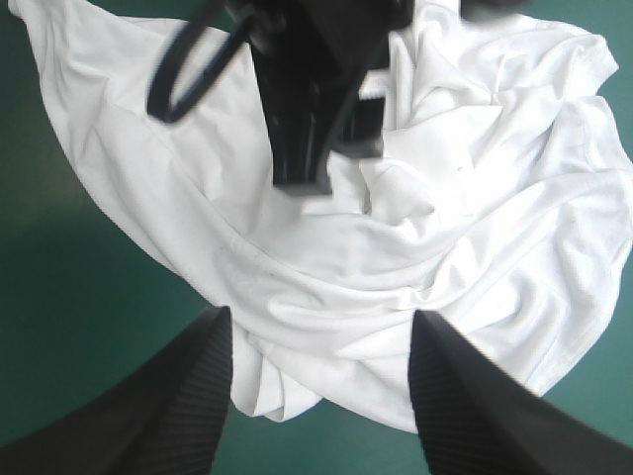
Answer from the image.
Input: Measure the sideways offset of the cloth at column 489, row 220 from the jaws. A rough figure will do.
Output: Right 13 centimeters
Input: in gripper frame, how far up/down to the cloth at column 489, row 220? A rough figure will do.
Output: Down 6 centimeters
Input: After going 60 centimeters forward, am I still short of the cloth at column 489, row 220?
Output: No
